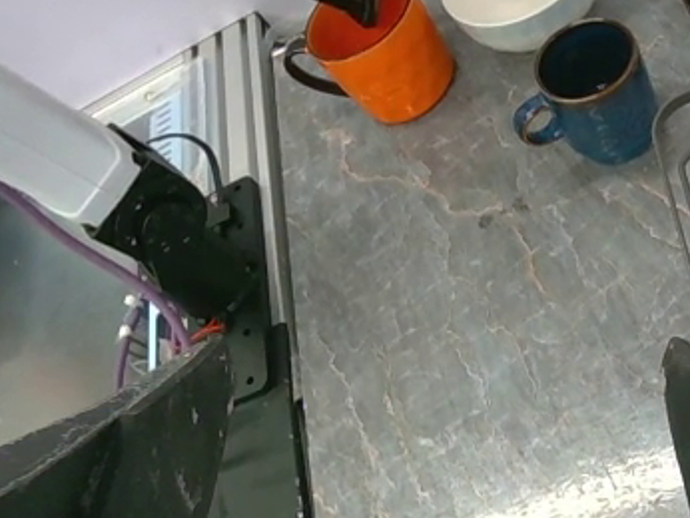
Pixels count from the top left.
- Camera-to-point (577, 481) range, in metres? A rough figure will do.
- Around 0.42 m.
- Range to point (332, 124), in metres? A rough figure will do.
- Around 0.66 m.
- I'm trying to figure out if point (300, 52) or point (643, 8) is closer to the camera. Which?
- Point (643, 8).
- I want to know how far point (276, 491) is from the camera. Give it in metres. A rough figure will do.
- Around 0.52 m.
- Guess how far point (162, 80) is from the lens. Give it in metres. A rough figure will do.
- Around 0.82 m.
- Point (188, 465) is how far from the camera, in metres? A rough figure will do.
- Around 0.13 m.
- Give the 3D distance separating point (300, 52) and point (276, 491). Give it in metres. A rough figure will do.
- Around 0.37 m.
